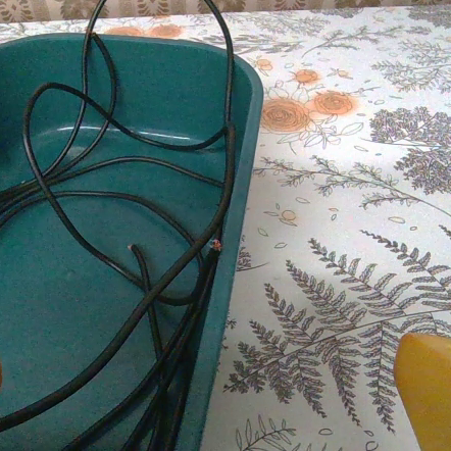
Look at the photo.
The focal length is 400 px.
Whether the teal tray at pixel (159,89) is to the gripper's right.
no
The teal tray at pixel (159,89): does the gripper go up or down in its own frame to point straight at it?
up
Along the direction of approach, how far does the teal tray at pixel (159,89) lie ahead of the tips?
0.175 m
